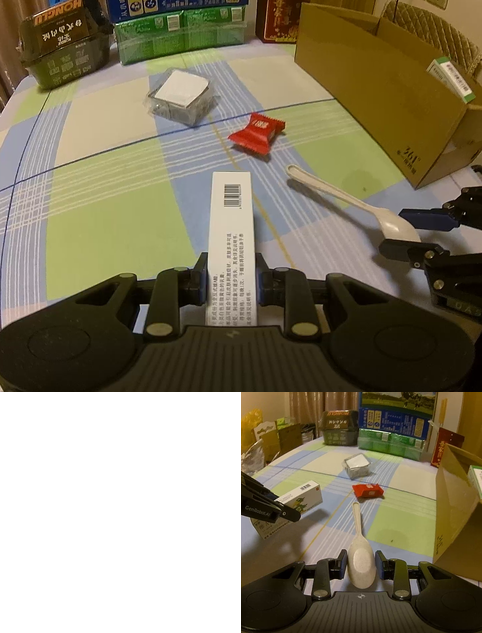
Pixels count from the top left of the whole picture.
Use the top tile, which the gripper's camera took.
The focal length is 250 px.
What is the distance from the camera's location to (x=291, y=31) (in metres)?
0.466

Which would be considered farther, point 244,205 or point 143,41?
point 143,41

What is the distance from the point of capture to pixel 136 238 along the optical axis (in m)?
0.203

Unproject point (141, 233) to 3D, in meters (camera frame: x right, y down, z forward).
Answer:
(-0.088, 0.033, 0.207)

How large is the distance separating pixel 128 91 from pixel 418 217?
1.366 ft

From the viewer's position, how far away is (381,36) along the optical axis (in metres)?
0.395

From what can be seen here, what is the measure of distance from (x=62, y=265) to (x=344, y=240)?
262 mm

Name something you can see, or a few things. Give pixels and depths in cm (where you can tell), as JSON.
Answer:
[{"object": "long white medicine box", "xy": [232, 219], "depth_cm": 14.1}, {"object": "dark green basket", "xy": [64, 49], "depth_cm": 31.0}, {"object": "clear plastic tub", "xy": [180, 96]}, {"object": "red snack packet", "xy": [257, 132], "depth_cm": 26.4}, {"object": "spoon", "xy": [337, 193]}, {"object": "red box", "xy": [277, 16], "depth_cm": 42.7}]

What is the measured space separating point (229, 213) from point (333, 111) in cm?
27.6

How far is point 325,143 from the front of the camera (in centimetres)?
29.2

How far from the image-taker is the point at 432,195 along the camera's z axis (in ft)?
0.824

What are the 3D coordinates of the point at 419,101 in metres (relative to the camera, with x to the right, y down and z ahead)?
(0.196, -0.104, 0.206)

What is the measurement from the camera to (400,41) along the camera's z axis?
35.3 cm

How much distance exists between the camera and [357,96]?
30.7cm

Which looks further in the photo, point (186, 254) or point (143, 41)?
point (143, 41)

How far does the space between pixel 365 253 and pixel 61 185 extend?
0.329 m

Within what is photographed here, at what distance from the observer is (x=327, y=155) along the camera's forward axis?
27.7 centimetres

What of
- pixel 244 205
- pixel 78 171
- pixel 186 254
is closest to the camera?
pixel 244 205
